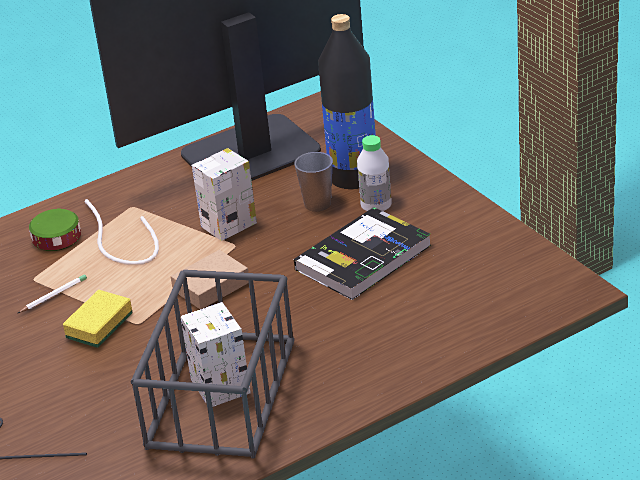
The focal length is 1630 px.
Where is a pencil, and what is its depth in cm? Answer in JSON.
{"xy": [54, 293], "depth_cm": 264.5}
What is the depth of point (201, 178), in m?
2.698
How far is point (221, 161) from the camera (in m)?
2.707
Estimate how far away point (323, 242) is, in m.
2.676
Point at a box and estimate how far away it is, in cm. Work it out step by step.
Position in the image: (224, 194)
Edges: (218, 152), (231, 235)
Size in pixels = √((231 - 218)² + (235 - 152)²) = 84 px
Actual size ≈ 14.2 cm
Distance = focal length × actual size / size in pixels = 1630 × 14.2 / 84 = 275.5 cm
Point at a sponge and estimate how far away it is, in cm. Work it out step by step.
Position in the image: (97, 318)
Edges: (75, 340), (119, 296)
Size in pixels = √((119 - 75)² + (340 - 296)²) = 62 px
Actual size ≈ 10.3 cm
Distance = focal length × actual size / size in pixels = 1630 × 10.3 / 62 = 270.8 cm
